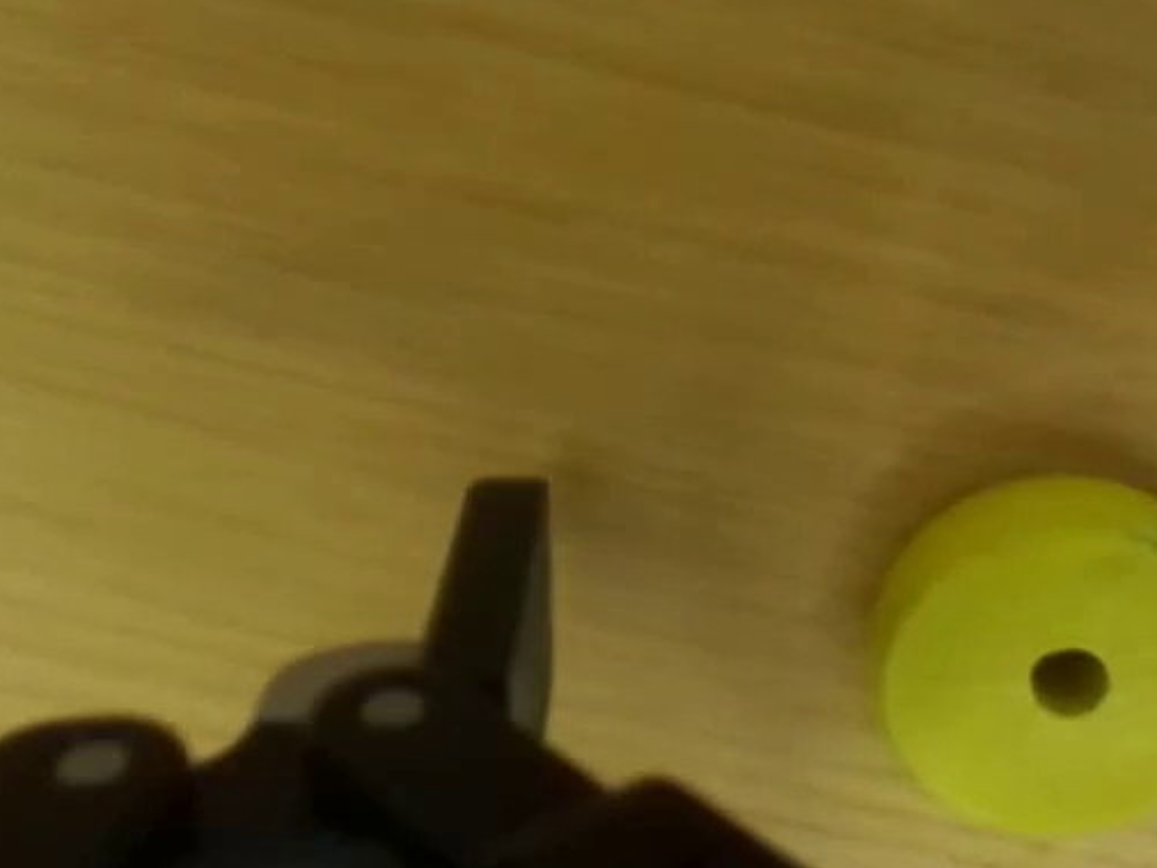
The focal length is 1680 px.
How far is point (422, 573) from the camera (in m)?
0.172
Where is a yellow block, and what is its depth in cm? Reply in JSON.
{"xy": [1061, 640], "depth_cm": 16.0}
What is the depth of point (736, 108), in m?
0.151
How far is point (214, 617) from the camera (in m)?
0.175
